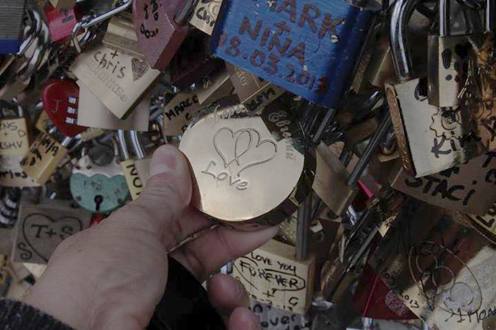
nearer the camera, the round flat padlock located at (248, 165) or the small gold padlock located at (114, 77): The round flat padlock.
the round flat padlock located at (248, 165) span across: 0.069 m.
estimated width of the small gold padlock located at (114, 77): 0.048 m.
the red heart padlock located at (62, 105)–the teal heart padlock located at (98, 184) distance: 0.072 m.
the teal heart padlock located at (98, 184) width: 0.046 m.
